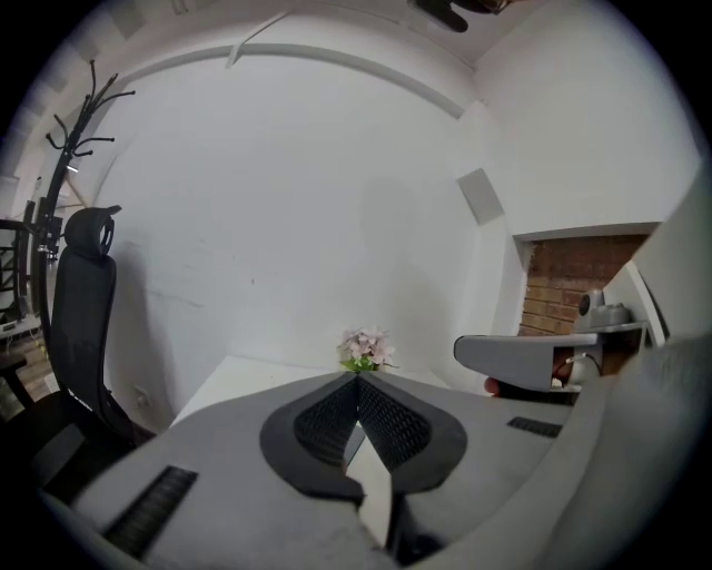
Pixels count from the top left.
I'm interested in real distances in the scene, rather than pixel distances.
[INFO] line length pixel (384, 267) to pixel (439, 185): 47.7 cm
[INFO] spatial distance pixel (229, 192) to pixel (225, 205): 5.0 cm
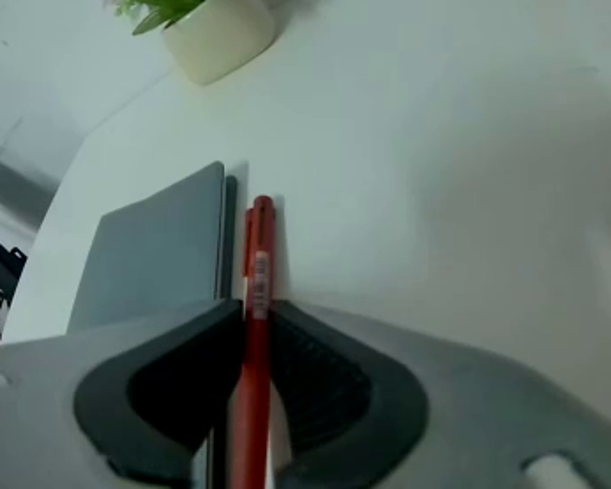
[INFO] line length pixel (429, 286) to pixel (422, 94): 10.6 cm
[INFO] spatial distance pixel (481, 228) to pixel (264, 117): 16.2 cm
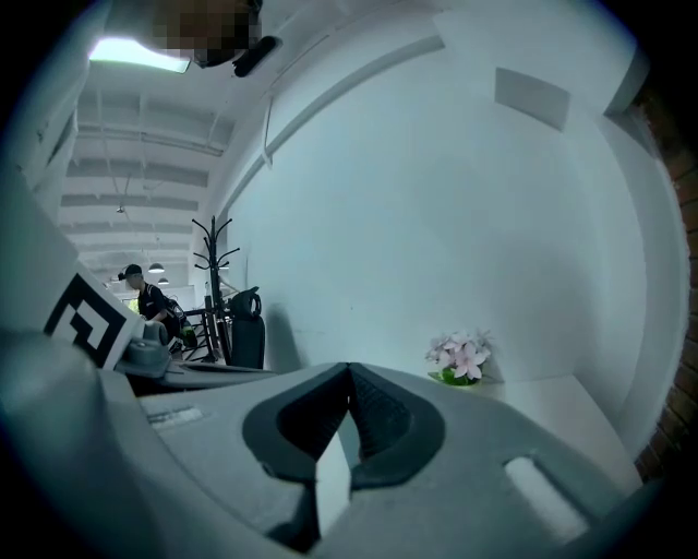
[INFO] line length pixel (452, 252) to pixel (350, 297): 40.3 cm
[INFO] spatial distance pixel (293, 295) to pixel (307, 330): 20.7 cm
